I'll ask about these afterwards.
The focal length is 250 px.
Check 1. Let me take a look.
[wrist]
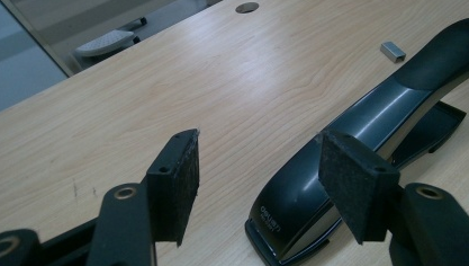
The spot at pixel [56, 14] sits 115 cm from the camera.
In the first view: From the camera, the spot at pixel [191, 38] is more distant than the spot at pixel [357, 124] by 31 cm.
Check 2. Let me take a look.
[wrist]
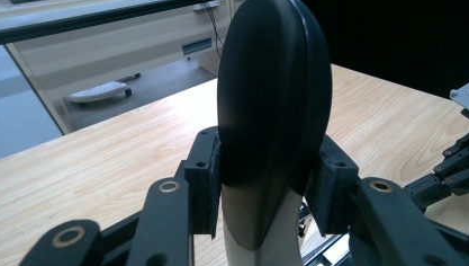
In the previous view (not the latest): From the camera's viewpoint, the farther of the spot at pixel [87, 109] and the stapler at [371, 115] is the spot at pixel [87, 109].
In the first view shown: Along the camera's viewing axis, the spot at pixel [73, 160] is 32 cm out.
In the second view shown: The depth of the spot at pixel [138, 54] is 145 cm.
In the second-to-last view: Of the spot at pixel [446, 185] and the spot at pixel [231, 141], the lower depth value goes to the spot at pixel [446, 185].
